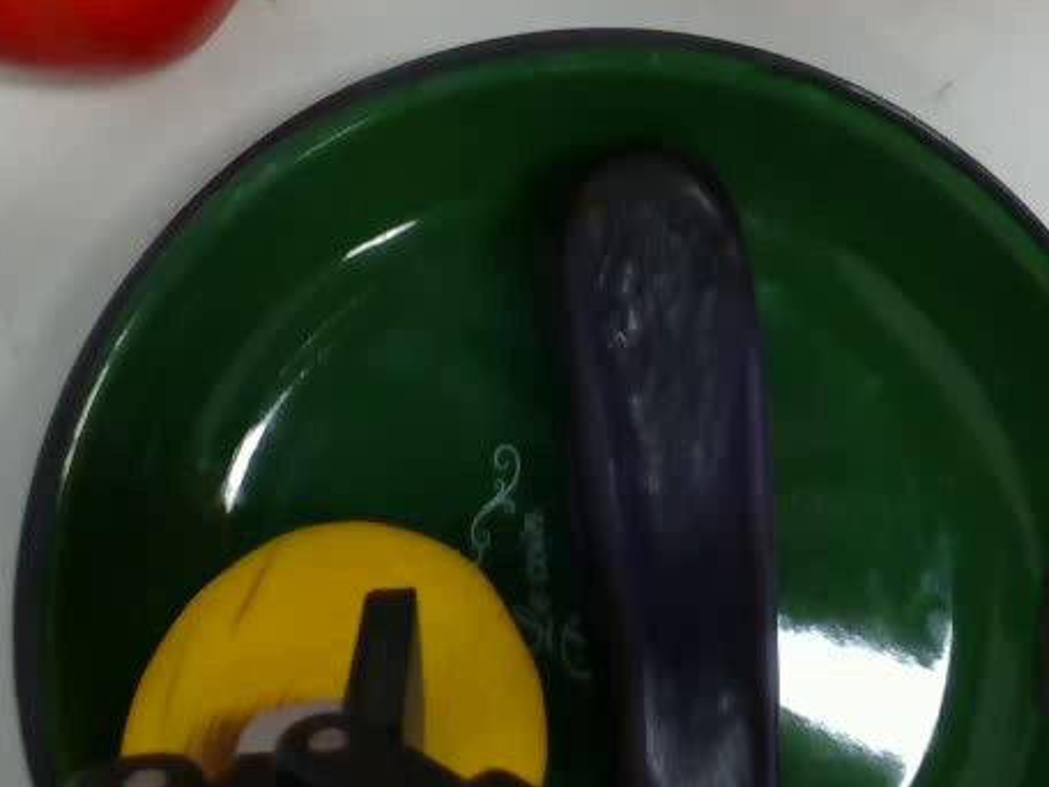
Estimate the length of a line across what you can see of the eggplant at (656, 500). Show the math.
Actual size ≈ 3.5 cm
Opposite edges: (578, 508), (770, 489)
Size in the image = √((770 − 578)² + (508 − 489)²) = 193 px
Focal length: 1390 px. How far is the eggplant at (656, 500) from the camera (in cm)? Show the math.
Depth = focal length × actual size / size in the image = 1390 × 3.5 / 193 = 25.2 cm
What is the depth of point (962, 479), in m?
0.29
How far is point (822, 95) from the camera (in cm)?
26.1
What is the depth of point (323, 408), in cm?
28.1
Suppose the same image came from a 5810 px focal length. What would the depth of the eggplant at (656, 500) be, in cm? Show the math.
Depth = focal length × actual size / size in the image = 5810 × 3.5 / 193 = 105.4 cm
